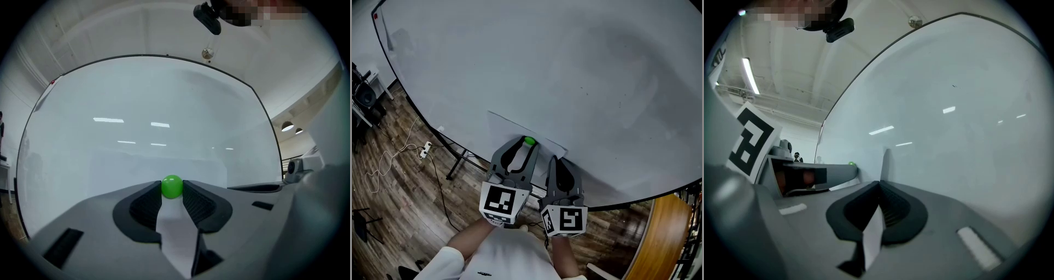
Prompt: Need to know if the magnet at <172, 186> is further from the camera than point <164, 65>. Return a boolean.
Response: False

Prompt: Need to know if point <211, 113> is further from the camera than point <158, 149>. Return a boolean.
Response: True

Prompt: Need to know if point <107, 160> is further from the camera than point <209, 120>. Return a boolean.
Response: False

Prompt: Need to know if point <201, 117> is further from the camera than point <118, 188>. Return a boolean.
Response: True

Prompt: How far is the paper at <121, 172> from me, looking through this camera in inches? A rough figure will do.
Response: 4in

